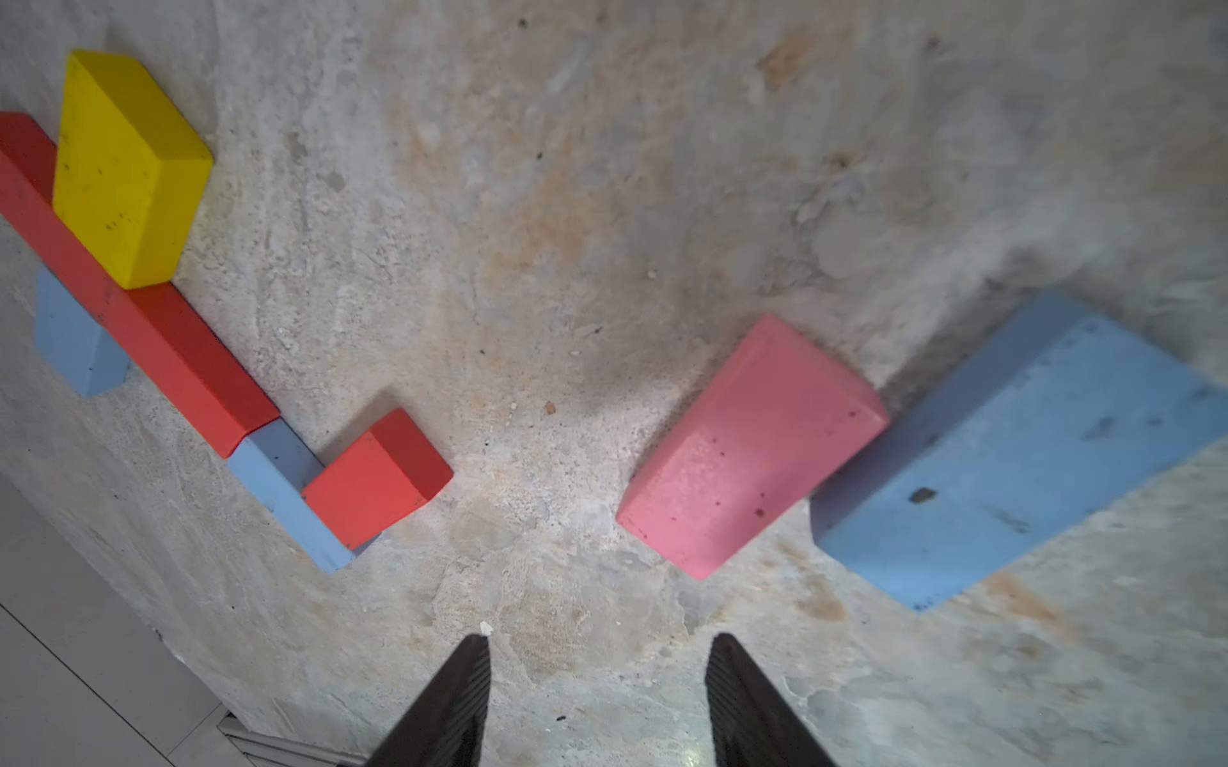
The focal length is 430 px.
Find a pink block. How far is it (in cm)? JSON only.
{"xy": [787, 413], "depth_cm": 8.9}
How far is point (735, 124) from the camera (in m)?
0.083
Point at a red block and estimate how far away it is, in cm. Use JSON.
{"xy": [390, 472], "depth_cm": 14.5}
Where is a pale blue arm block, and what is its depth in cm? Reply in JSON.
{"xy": [270, 461], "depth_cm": 17.1}
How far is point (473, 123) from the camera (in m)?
0.099
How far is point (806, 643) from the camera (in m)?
0.134
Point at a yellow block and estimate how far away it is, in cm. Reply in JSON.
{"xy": [134, 161], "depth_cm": 12.1}
